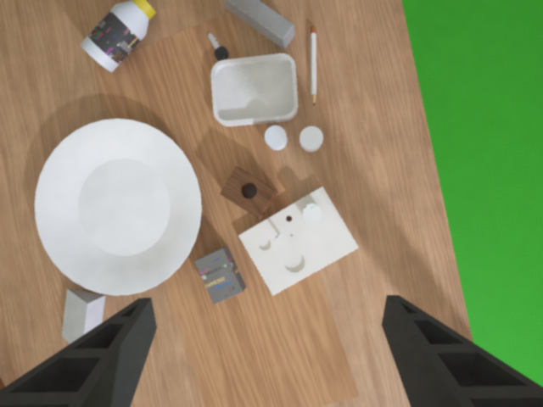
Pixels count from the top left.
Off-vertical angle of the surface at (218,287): 90°
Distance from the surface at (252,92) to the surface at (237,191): 139 mm
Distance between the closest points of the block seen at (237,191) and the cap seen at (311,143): 66 mm
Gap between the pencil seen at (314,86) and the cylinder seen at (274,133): 52 mm
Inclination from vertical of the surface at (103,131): 67°
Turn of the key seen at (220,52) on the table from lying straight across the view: 60°
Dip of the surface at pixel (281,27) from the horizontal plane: 0°
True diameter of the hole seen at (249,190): 21 mm
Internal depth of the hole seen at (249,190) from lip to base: 19 mm
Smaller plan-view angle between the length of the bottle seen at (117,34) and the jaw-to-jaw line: 44°
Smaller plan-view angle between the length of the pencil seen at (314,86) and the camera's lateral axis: 89°
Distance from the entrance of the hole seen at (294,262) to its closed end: 4 mm
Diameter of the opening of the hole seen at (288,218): 9 mm
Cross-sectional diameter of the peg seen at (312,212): 23 mm
